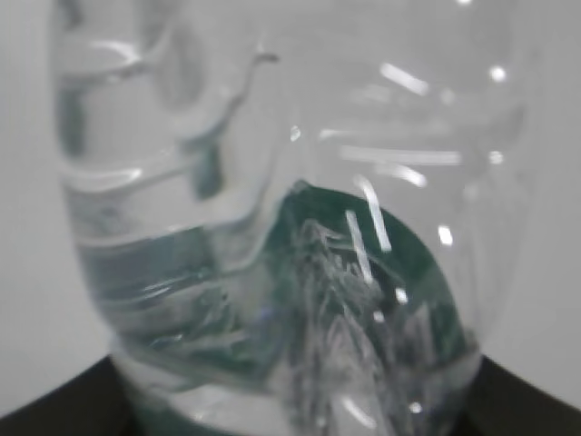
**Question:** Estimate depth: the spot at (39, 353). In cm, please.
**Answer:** 25.8 centimetres

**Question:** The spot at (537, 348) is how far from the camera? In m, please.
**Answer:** 0.271 metres

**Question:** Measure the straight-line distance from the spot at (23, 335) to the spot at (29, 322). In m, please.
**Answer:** 0.008 metres

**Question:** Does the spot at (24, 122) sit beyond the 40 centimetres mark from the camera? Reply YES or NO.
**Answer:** NO

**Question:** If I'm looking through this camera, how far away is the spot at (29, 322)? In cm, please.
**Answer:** 25.5 centimetres

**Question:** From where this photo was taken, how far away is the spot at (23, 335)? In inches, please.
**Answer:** 9.8 inches

